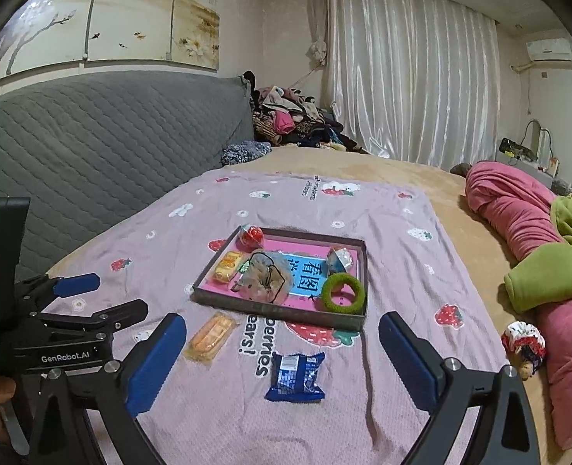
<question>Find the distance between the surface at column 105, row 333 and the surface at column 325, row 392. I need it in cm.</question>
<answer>~25.6 cm.</answer>
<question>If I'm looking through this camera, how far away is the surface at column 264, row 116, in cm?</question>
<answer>~182.5 cm.</answer>
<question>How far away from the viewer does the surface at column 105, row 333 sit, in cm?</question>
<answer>~11.1 cm.</answer>
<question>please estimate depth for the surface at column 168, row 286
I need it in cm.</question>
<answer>~42.9 cm.</answer>
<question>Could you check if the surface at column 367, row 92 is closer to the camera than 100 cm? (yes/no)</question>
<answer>No.</answer>
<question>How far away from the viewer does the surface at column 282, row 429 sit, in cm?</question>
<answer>~20.3 cm.</answer>
